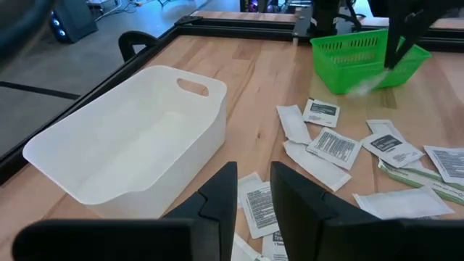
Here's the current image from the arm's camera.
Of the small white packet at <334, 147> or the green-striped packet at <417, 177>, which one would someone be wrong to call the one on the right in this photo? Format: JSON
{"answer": "the small white packet"}
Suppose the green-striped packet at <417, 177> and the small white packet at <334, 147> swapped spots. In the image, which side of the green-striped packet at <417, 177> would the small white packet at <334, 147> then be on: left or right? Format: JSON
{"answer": "right"}
